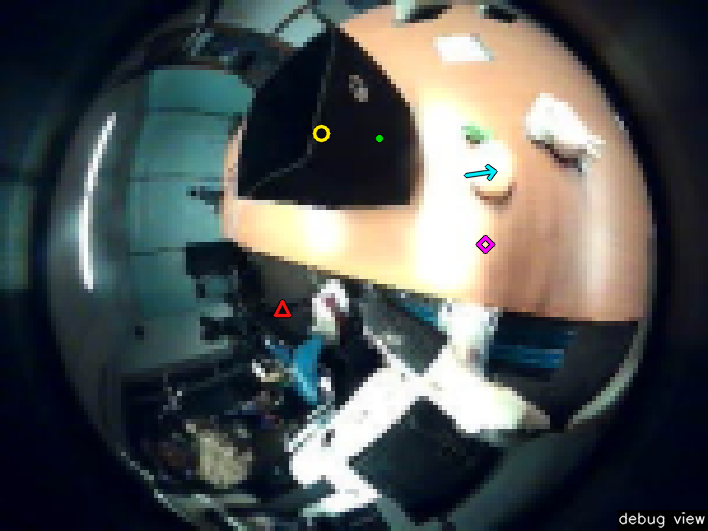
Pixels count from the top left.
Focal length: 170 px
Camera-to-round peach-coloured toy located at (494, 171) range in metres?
0.181 m.

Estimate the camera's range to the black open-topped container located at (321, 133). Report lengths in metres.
The camera is 0.134 m from the black open-topped container located at (321, 133).

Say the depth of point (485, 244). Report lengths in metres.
Its depth is about 0.268 m.

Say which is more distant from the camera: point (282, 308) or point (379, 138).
Point (282, 308) is further away.

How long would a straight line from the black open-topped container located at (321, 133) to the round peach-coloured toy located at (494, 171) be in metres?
~0.247 m

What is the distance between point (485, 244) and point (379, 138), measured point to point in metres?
roughly 0.271 m

